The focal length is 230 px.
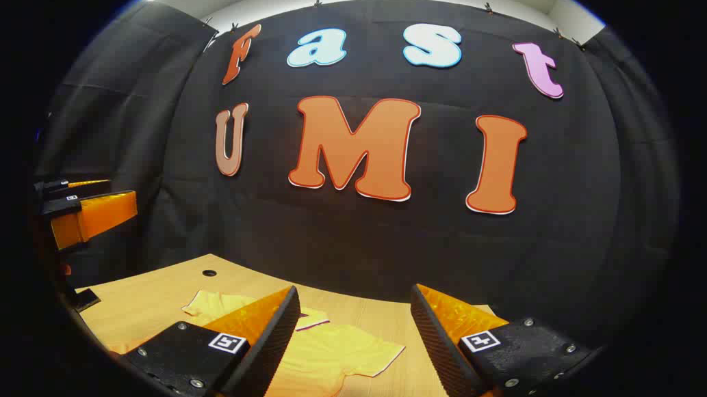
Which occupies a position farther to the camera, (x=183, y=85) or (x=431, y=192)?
(x=183, y=85)

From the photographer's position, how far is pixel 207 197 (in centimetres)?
74.4

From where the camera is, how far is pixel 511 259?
1.739ft

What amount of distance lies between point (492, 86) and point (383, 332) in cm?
81.7

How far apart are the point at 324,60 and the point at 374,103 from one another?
0.836 feet

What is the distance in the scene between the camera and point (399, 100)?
1.751 ft

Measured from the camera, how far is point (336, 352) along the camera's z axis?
0.356m

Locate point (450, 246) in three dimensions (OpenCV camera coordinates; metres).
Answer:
(0.276, 0.157, 0.573)

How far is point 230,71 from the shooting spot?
0.658 m

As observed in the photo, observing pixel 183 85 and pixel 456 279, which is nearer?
pixel 456 279

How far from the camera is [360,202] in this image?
0.610 m

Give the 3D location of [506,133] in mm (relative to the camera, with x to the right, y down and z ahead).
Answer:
(421, -199, 472)

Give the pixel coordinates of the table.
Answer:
(145, 297)

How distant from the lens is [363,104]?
22.10 inches

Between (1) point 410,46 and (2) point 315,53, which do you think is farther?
(2) point 315,53

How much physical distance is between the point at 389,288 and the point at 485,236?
348mm

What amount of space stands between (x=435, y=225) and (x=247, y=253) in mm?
669

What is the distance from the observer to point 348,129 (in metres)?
0.579
